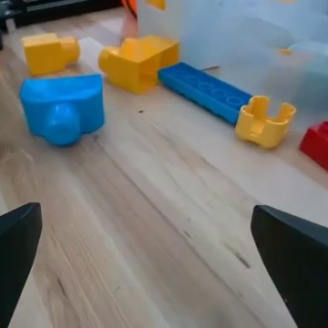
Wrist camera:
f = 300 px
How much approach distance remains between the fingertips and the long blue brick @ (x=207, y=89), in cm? 16.7cm
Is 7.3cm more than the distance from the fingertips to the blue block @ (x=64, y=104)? No
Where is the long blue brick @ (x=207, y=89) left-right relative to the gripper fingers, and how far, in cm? Right by 6.3cm
